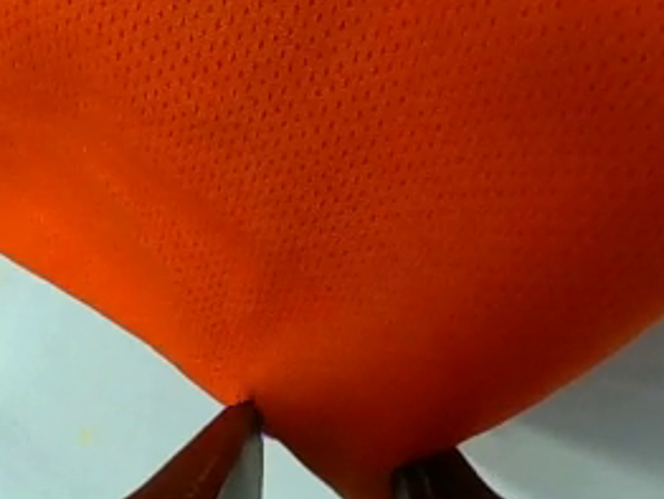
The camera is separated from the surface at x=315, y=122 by 11.1 cm.
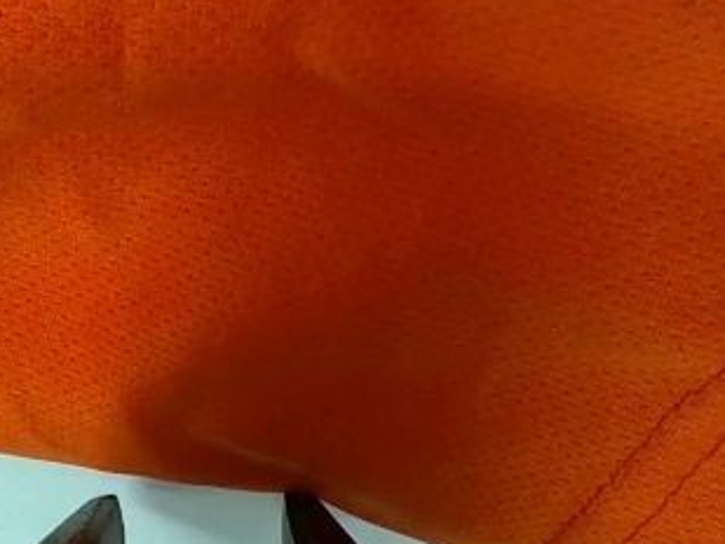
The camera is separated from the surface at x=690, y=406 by 12.0 cm.
